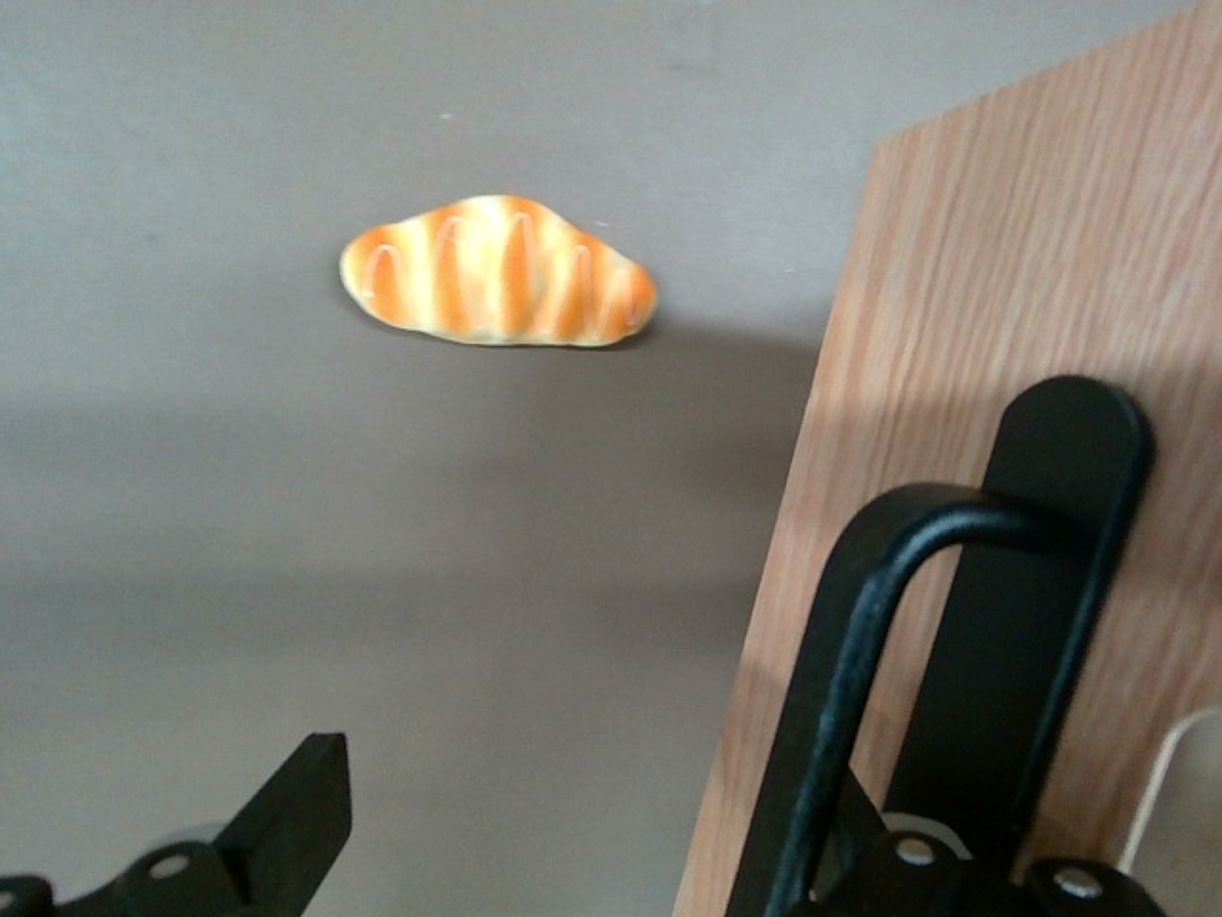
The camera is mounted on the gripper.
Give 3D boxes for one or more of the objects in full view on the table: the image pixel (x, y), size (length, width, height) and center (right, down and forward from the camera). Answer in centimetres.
toy bread: [495, 270], [13.0, 5.9, 3.8], [-4.7, -8.1, 32.4] cm

